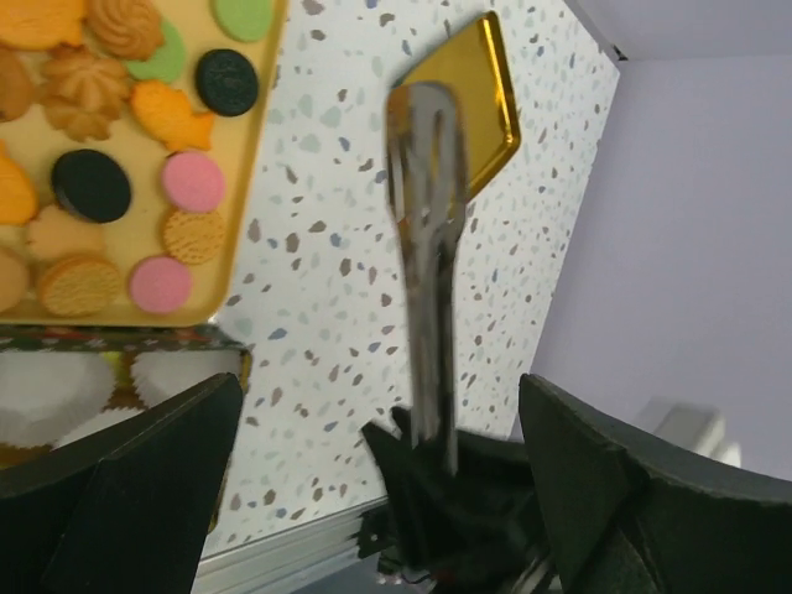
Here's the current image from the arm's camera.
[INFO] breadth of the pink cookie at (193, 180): 1.7 in
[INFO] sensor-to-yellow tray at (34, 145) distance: 11.4 in
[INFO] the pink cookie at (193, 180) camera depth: 13.7 in
